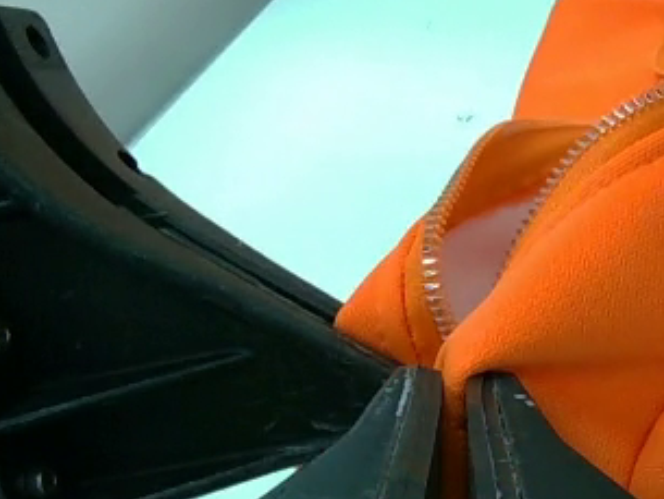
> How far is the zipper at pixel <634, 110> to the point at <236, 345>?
9.1 centimetres
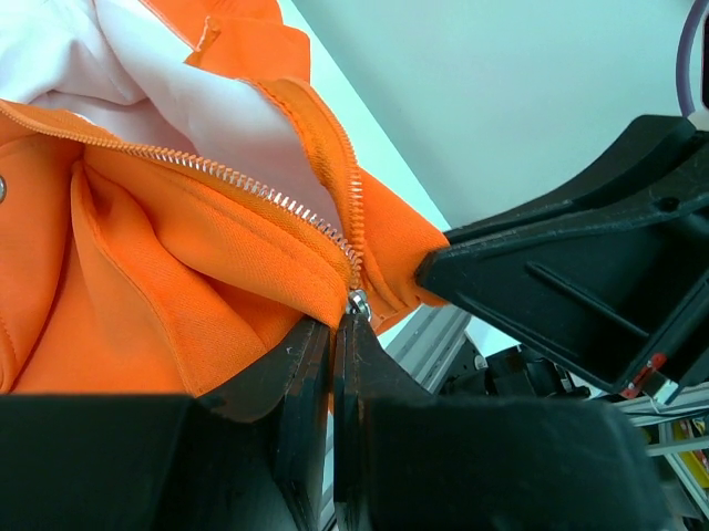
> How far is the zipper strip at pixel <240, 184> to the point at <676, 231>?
14.1 centimetres
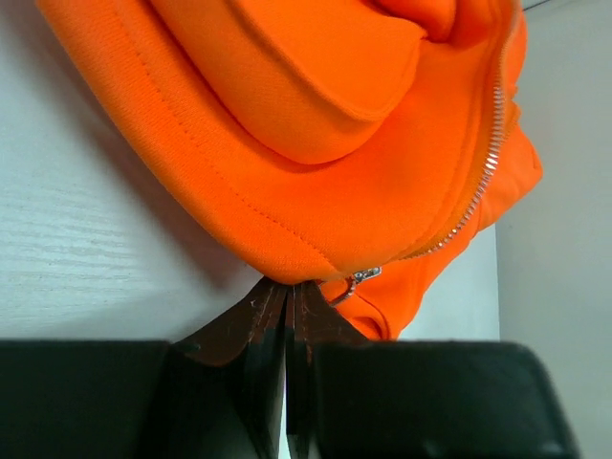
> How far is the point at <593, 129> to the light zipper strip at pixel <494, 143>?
66.6 centimetres
